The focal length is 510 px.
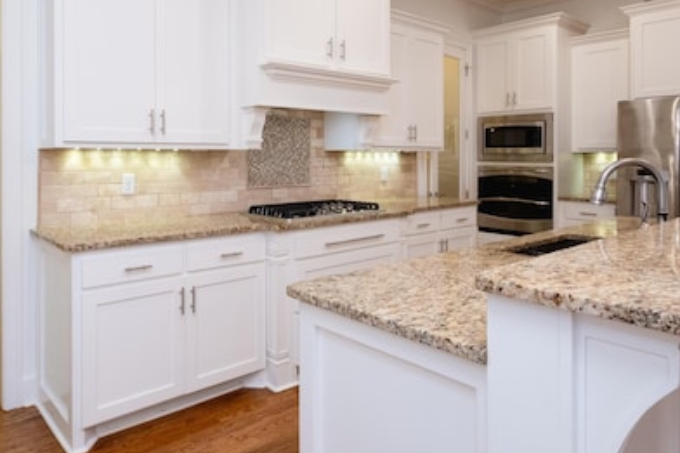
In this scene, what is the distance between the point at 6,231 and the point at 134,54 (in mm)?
1082

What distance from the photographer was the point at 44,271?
2370 millimetres

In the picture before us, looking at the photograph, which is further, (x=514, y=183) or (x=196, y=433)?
(x=514, y=183)

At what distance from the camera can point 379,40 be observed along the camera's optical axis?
337 centimetres

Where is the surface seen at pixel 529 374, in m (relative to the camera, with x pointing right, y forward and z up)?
(0.30, 0.93, -0.24)

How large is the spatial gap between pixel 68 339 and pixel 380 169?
2859 mm

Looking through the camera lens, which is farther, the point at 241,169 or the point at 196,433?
the point at 241,169

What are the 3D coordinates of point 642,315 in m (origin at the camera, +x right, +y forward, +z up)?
(0.39, 0.77, -0.11)

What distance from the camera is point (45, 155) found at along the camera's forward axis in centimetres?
238

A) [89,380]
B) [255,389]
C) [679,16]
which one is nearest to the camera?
[89,380]

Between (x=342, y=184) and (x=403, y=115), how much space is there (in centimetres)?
72

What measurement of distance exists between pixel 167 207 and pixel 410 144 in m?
2.05

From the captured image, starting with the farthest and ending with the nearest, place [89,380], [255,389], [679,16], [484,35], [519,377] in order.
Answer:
[484,35], [679,16], [255,389], [89,380], [519,377]

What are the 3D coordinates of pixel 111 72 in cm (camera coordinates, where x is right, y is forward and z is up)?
(-111, 229, 75)

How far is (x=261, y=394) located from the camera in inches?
110

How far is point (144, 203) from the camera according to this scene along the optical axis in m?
2.78

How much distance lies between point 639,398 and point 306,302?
72 centimetres

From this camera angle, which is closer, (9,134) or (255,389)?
(9,134)

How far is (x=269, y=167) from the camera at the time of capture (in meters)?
3.40

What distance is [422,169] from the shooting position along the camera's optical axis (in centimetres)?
471

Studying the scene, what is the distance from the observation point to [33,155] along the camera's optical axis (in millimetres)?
2346

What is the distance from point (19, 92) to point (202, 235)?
1150 mm

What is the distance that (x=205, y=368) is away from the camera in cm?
256
